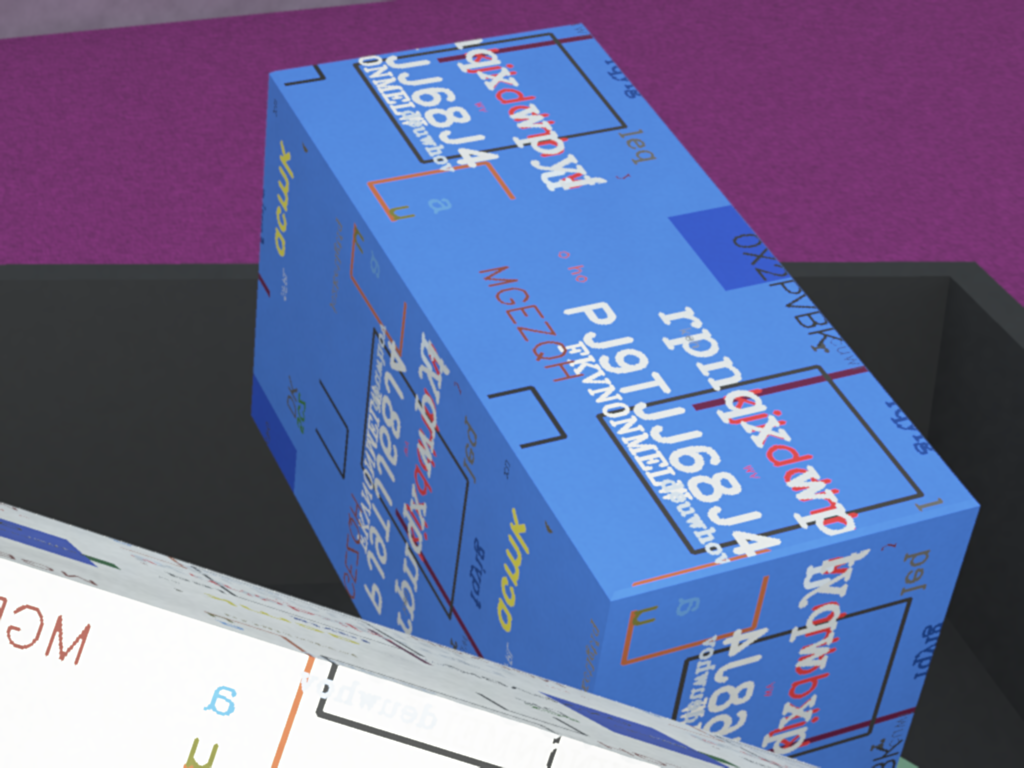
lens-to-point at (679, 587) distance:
32.0 cm
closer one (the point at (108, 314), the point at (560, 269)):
the point at (560, 269)
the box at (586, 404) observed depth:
34.3 cm
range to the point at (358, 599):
41.1 cm
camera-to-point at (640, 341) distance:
35.5 cm
